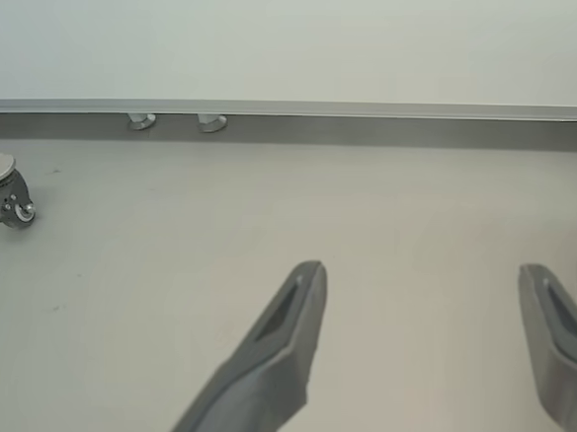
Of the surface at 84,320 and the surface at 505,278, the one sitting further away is the surface at 84,320.
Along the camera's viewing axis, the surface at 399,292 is 49.5 cm out.
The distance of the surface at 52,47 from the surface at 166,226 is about 22.3 cm.
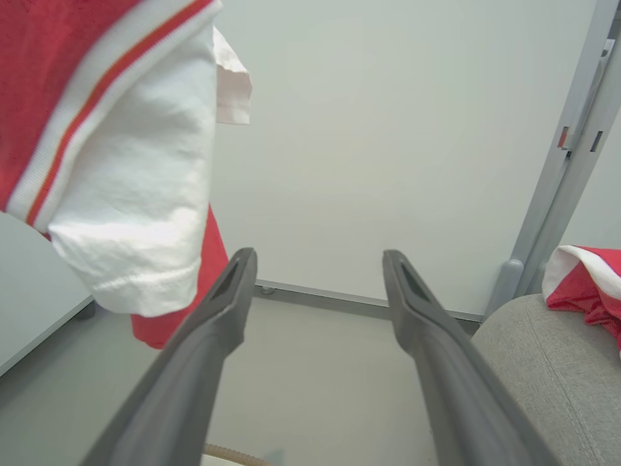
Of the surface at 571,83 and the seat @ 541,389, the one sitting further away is the surface at 571,83.
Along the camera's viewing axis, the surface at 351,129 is 62.0 cm out.
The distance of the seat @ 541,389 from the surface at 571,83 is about 48.3 cm.
